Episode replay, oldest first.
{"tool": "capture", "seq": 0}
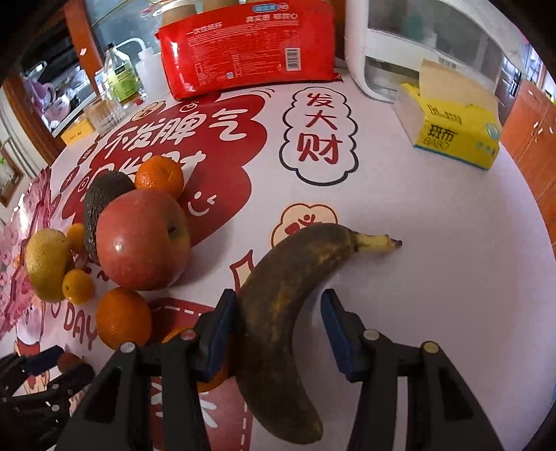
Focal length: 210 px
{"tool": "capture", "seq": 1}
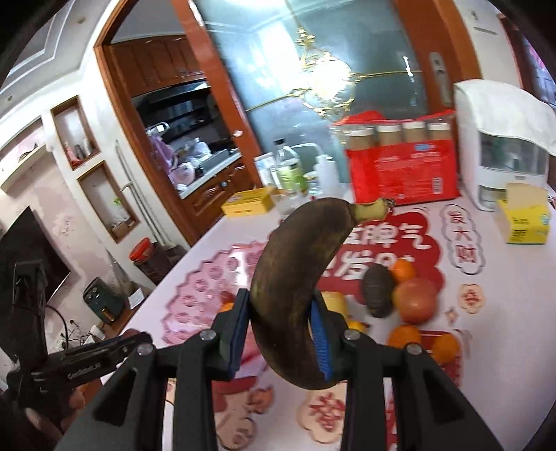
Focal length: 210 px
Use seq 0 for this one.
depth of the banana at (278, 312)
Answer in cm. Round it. 10 centimetres.
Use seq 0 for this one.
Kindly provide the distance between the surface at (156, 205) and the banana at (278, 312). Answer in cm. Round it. Estimated: 9 centimetres.
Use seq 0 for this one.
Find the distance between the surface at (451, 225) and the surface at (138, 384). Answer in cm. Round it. Somewhere around 24 centimetres.
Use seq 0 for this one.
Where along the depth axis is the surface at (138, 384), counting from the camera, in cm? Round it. Somewhere near 5 centimetres.
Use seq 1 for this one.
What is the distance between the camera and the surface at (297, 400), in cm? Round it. About 22 centimetres from the camera.
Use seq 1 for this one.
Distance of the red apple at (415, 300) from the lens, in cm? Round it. Its depth is about 22 centimetres.
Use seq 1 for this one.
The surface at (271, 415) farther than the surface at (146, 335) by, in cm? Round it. My estimate is 3 centimetres.
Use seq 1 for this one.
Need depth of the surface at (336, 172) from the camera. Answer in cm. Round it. That's 56 centimetres.
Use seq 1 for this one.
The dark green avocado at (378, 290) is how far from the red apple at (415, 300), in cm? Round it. approx 6 centimetres
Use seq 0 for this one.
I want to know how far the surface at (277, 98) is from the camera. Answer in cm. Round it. Its depth is about 26 centimetres.
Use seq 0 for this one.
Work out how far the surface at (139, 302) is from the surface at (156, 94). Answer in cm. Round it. Roughly 45 centimetres.
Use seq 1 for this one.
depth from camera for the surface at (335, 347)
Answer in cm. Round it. 7 centimetres, roughly.
